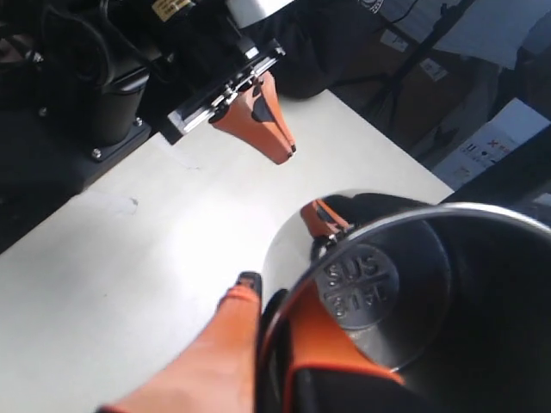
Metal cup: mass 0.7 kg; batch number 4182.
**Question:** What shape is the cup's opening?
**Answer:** The cup's opening is round.

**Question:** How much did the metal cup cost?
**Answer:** Can't tell from the photo.

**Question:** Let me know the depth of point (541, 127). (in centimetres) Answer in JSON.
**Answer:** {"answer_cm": 142.8}

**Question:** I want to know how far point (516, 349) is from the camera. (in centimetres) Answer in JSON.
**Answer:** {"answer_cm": 12.7}

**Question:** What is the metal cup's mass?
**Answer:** The metal cup's mass is 0.7 kg.

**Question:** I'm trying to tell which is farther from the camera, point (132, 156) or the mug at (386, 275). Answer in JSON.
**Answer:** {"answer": "point (132, 156)"}

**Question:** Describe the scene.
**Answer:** Orange gripper fingers are at the rim of a shiny metal cup over a pale tabletop. Another dark robot arm with an orange-tipped gripper is at the upper left. Cardboard boxes and other dark items sit in the background.

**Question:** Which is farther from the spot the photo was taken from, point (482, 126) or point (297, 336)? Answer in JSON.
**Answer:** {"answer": "point (482, 126)"}

